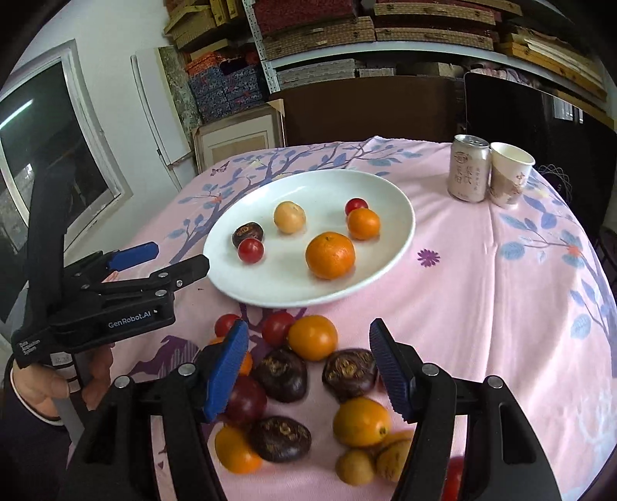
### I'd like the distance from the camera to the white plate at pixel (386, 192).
29.1 centimeters

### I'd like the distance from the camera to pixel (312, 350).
17.1 centimeters

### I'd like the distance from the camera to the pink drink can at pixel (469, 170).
25.2 centimeters

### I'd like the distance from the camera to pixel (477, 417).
5.3 centimeters

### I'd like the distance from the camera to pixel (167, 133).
111.0 centimeters

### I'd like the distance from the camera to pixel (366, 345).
18.7 centimeters

